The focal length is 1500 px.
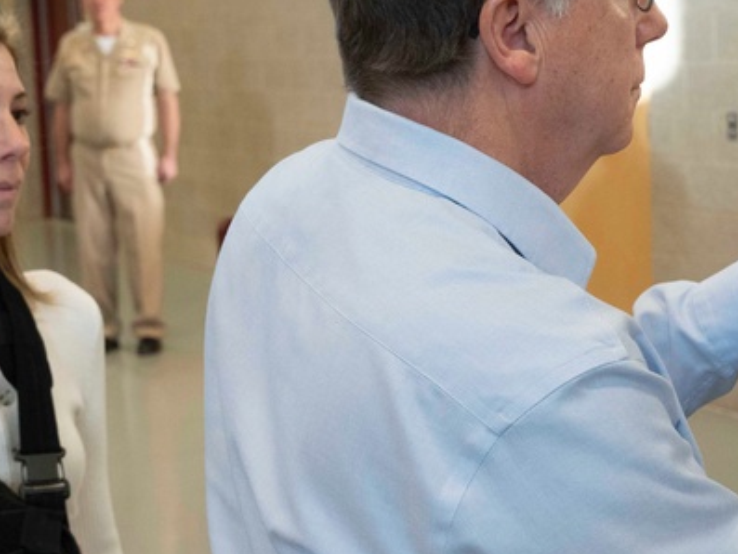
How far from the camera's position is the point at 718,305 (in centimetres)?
159

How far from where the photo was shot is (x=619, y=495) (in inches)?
39.3

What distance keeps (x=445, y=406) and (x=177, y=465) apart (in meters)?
4.96

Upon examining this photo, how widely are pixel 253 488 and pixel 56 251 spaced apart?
11.0 metres

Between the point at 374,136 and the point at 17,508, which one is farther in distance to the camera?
the point at 17,508

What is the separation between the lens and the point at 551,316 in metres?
1.05

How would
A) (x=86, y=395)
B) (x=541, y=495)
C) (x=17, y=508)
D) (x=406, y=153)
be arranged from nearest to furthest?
(x=541, y=495) → (x=406, y=153) → (x=17, y=508) → (x=86, y=395)

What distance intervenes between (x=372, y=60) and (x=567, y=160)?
181 mm

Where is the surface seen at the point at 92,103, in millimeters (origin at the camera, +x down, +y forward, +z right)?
(-899, 8018, -1421)

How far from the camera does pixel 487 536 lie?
3.36 feet

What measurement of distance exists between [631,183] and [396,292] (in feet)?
17.9

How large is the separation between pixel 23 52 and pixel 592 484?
1466mm

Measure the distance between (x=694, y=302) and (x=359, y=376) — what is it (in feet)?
2.09

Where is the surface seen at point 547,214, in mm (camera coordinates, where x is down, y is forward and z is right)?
(-50, 1193, 143)

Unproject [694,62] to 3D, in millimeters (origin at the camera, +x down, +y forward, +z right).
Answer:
(-896, 6157, 1352)

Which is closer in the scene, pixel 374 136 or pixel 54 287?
pixel 374 136

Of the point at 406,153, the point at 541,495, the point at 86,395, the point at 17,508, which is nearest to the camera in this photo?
the point at 541,495

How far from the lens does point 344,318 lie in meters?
1.11

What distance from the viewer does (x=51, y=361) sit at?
1934 millimetres

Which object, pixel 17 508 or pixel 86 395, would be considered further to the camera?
pixel 86 395

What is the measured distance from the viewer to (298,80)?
9.36 m

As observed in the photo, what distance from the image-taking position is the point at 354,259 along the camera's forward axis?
1137mm

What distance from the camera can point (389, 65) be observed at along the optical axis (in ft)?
3.99
